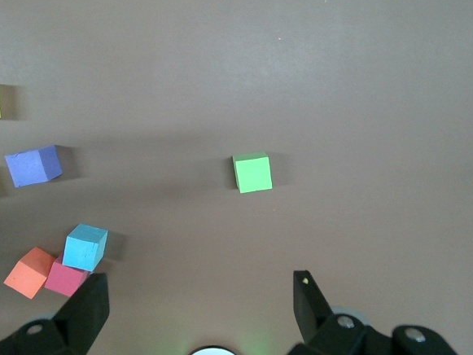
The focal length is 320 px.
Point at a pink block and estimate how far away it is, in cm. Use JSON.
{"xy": [63, 281], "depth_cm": 60.3}
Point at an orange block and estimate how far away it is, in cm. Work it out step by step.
Position in the image: (28, 277)
Edge pixels: (18, 263), (45, 281)
Size in pixels = sqrt((45 - 18)^2 + (281 - 263)^2) = 32 px
Real size: about 6.1 cm
Distance from the camera = focal length * real size / size in pixels = 320 * 6.1 / 32 = 61.0 cm
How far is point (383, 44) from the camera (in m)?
0.571
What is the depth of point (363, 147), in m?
0.612
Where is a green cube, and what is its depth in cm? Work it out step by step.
Position in the image: (251, 167)
Edge pixels: (250, 154), (255, 191)
Size in pixels = sqrt((255 - 250)^2 + (191 - 154)^2) = 37 px
Real size: about 6.8 cm
Distance from the camera = focal length * real size / size in pixels = 320 * 6.8 / 37 = 58.8 cm
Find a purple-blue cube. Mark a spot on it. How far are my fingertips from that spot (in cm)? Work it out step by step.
Where the fingertips would meet: pixel (201, 275), depth: about 16.4 cm
Purple-blue cube: pixel (37, 165), depth: about 54.9 cm
Ahead = object depth - fingertip depth = 54.9 - 16.4 = 38.5 cm
Right of the fingertips: about -31.5 cm
Down from the fingertips: about -5.1 cm
Total distance = sqrt(ahead^2 + right^2 + down^2) = sqrt(38.5^2 + (-31.5)^2 + (-5.1)^2) = 50.0 cm
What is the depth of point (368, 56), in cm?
57.5
